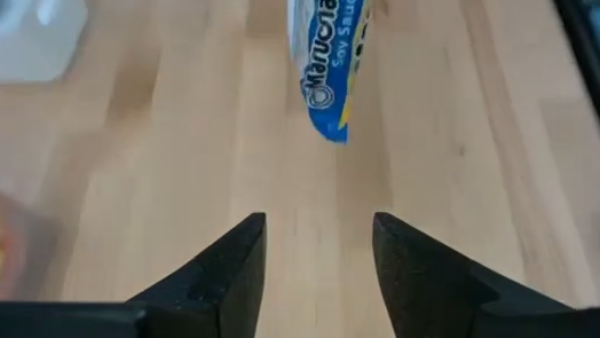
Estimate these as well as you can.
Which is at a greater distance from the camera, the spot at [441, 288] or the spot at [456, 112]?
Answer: spot at [456, 112]
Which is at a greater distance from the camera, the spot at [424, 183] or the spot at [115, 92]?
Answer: spot at [115, 92]
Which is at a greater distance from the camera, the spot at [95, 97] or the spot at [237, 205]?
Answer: spot at [95, 97]
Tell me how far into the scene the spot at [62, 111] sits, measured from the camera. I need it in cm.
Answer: 38.2
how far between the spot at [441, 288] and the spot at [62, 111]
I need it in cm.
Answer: 42.9
